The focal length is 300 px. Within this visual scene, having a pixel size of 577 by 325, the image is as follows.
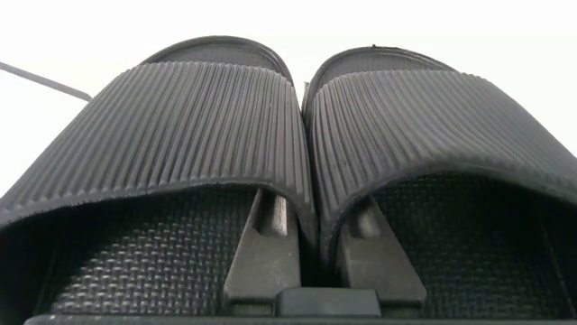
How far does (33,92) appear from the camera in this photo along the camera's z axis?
147.0cm

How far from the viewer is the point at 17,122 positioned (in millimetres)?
1391

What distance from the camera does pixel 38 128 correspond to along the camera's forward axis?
1371 mm

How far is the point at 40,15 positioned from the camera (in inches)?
40.00

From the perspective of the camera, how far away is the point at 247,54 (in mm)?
135

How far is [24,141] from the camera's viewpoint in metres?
1.340

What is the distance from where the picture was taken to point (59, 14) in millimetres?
948

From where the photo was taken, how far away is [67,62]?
3.970 ft

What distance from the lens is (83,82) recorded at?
4.245 ft
